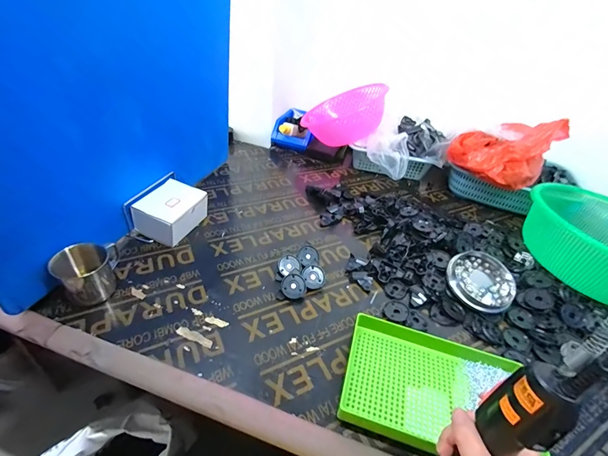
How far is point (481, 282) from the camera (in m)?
0.57
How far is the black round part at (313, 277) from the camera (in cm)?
56.1
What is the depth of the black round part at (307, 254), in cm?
59.9
